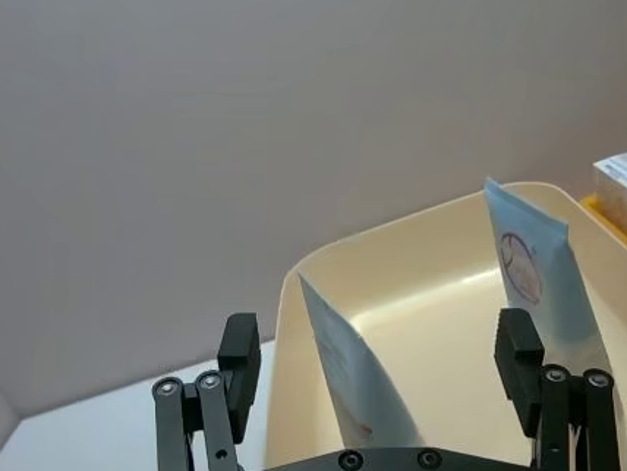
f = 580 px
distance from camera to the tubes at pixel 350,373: 0.242 m.
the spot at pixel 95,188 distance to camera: 0.516 m.
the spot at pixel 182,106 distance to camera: 0.483 m.
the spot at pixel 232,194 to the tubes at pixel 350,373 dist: 0.302 m.
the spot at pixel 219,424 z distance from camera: 0.151 m.
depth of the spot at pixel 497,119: 0.481 m.
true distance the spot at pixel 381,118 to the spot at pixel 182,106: 0.166 m.
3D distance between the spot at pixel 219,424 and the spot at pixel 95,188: 0.410 m.
